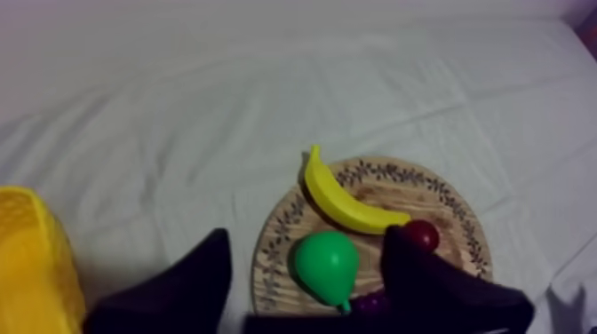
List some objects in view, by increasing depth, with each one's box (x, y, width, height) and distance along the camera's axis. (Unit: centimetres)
1. yellow plastic basket: [0, 187, 85, 147], 32.4 cm
2. green toy pear: [295, 231, 64, 83], 35.1 cm
3. red toy cherry: [402, 219, 38, 33], 38.8 cm
4. yellow toy banana: [305, 145, 105, 90], 39.2 cm
5. round wooden board: [252, 157, 240, 158], 44.8 cm

